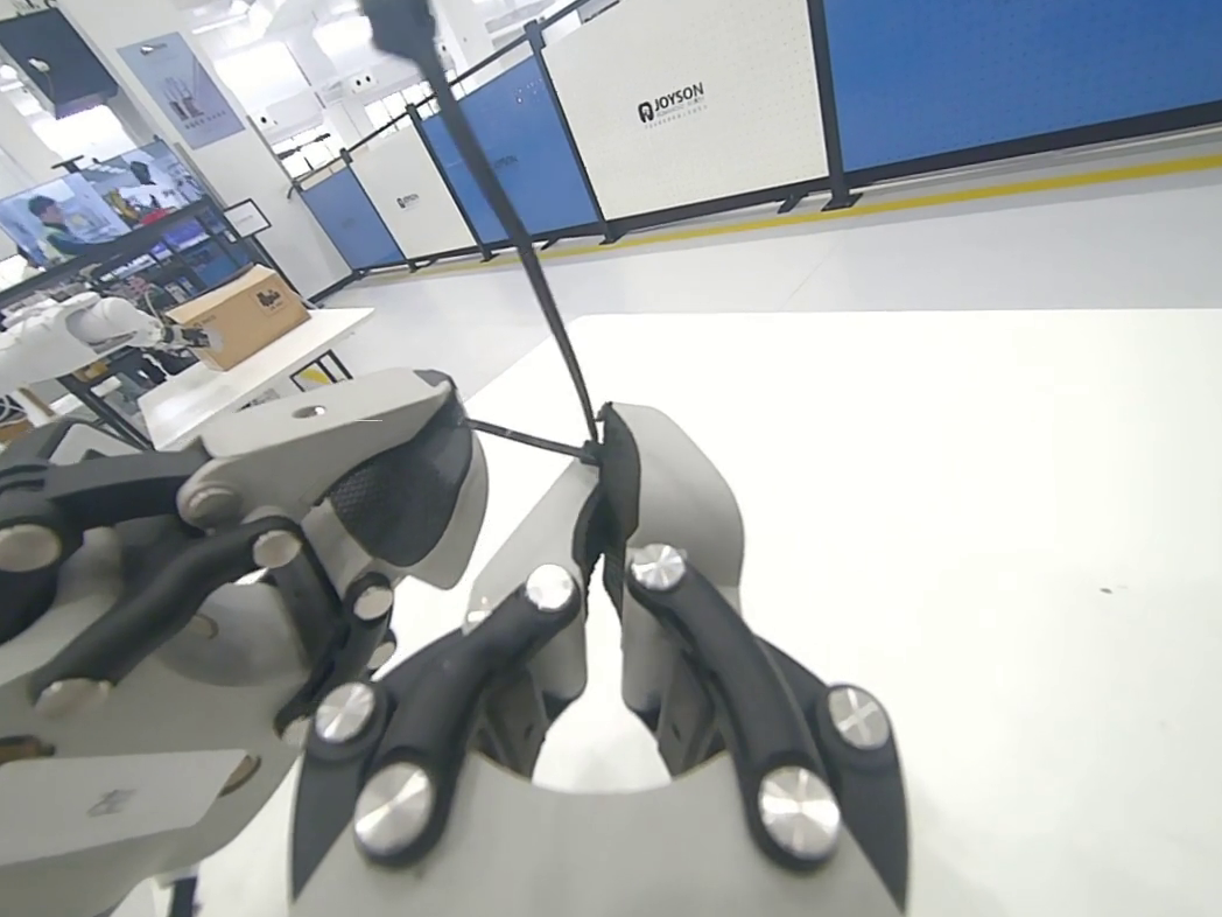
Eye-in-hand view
the hanging poster at x=182, y=91_width (m) = 0.46
the hanging poster at x=182, y=91 vs the cardboard box at x=240, y=316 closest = cardboard box
